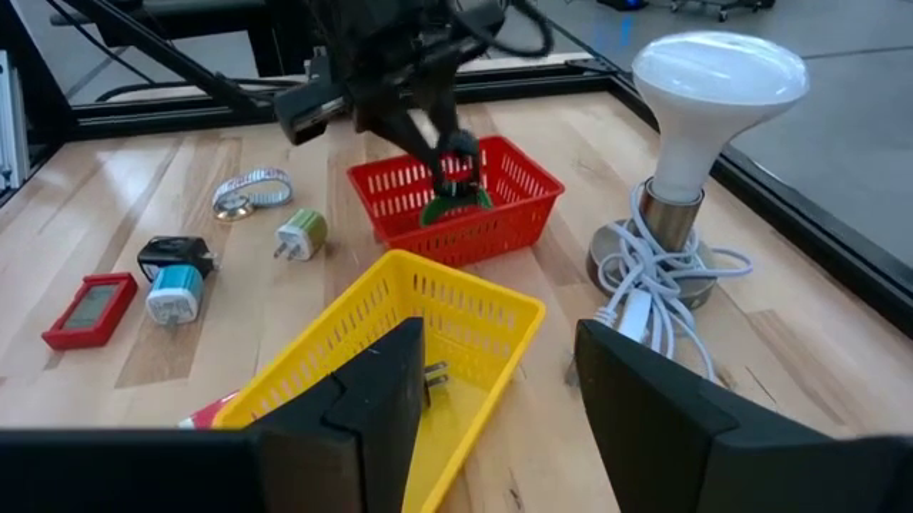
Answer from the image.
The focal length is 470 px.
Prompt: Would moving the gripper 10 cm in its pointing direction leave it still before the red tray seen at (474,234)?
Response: Yes.

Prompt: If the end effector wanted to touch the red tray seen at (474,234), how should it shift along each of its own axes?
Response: Right by 0.2 cm; down by 5.2 cm; forward by 24.9 cm.

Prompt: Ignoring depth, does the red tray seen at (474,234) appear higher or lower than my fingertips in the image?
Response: Higher.

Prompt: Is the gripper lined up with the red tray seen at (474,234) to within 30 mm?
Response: No.

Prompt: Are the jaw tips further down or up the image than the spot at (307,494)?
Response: Up.

